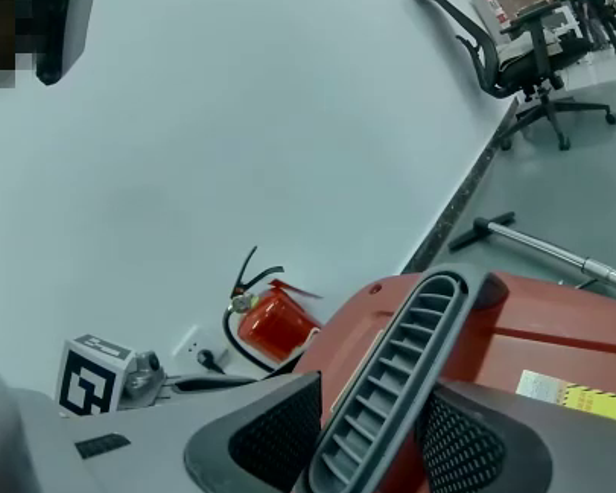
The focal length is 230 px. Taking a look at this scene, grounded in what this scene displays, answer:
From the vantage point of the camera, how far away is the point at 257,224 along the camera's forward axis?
54.4 cm

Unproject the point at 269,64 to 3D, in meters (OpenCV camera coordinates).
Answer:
(-0.124, -0.485, 0.547)

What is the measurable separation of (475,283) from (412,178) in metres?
0.755

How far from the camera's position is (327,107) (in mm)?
615

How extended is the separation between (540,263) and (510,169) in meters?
0.684

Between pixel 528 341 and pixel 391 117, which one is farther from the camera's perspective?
pixel 391 117

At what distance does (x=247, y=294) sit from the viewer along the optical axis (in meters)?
0.430

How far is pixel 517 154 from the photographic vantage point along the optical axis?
0.844 meters

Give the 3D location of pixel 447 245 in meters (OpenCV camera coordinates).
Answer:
(0.514, -0.008, 0.745)

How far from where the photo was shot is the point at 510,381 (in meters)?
0.066

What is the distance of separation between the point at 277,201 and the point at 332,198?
0.150m

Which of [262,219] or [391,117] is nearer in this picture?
[262,219]

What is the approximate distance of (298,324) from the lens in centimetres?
44.4

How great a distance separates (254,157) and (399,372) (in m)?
0.556

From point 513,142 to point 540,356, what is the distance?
1563 mm

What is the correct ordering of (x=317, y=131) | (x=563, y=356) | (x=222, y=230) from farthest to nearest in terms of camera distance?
(x=317, y=131), (x=222, y=230), (x=563, y=356)

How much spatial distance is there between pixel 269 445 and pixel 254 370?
516mm

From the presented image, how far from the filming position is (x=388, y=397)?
81 millimetres

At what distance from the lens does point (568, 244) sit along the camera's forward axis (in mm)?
376

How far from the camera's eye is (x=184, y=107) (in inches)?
18.78

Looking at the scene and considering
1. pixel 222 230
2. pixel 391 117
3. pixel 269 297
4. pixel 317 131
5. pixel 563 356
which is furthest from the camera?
pixel 391 117

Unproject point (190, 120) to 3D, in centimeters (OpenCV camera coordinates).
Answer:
(-27.3, -28.0, 48.5)

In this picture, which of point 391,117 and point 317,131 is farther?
point 391,117
